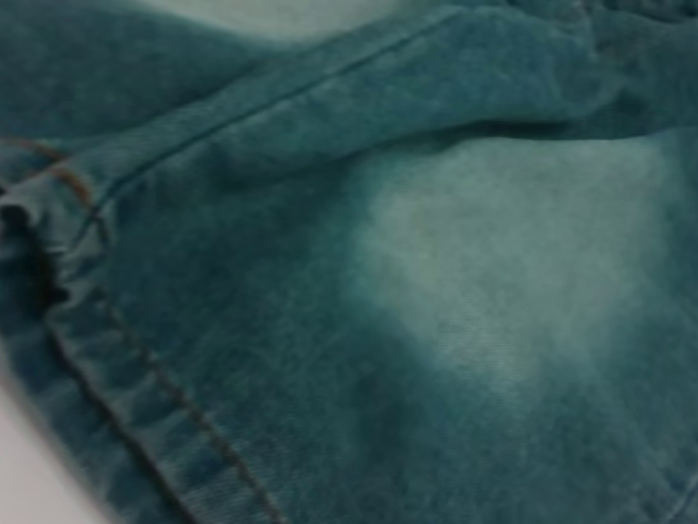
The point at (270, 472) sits 20.3 cm from the camera.
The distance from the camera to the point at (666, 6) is 47.2 cm.
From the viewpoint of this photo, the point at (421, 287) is 26.1 cm away.
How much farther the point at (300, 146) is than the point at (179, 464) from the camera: 4.2 cm.
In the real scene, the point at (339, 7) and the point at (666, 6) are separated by 22.7 cm, point to point.
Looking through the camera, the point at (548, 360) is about 27.4 cm away.
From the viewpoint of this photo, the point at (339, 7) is 32.8 cm away.
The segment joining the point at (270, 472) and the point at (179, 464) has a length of 2.2 cm.
